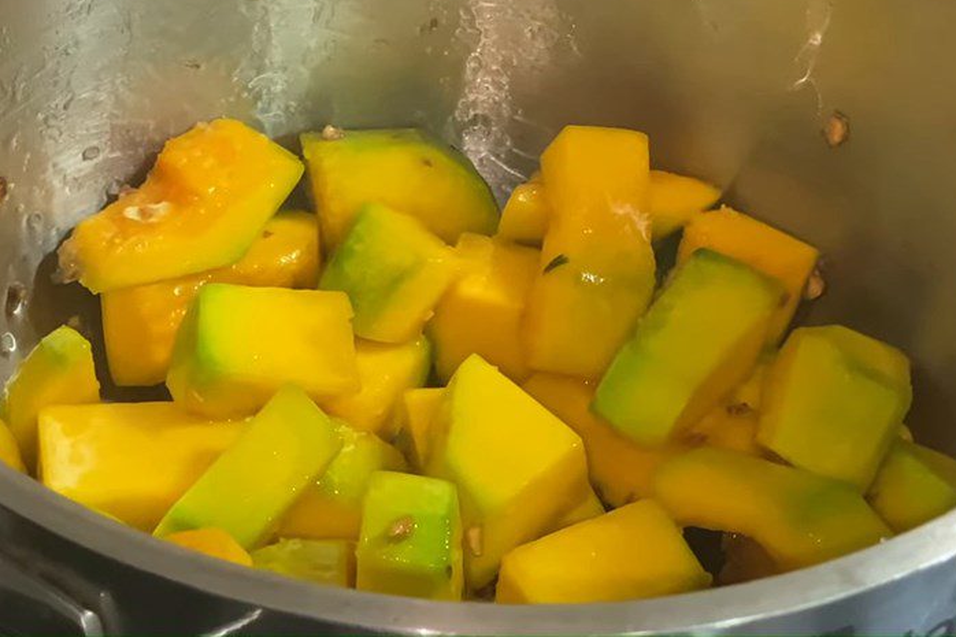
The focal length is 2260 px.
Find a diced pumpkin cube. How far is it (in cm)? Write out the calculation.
Location: (592, 251)
Opposite edges: (573, 374), (608, 128)
Apparent span = √((608 − 573)² + (374 − 128)²) = 248 px
Real span ≈ 5.0 cm
Distance from the camera = focal length × real span / apparent span = 2260 × 5.0 / 248 = 45.6 cm
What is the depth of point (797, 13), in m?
0.46
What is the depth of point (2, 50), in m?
0.44
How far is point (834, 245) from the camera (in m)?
0.47
